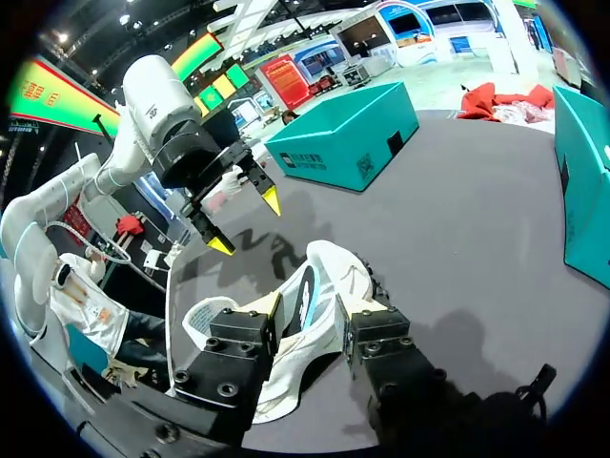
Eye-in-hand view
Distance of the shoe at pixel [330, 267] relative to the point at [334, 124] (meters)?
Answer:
Close to 0.694 metres.
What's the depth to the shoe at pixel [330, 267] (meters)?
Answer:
Around 0.173 metres.
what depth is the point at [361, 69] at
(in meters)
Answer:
About 4.260 metres.
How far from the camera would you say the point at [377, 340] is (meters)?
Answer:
Roughly 0.071 metres.
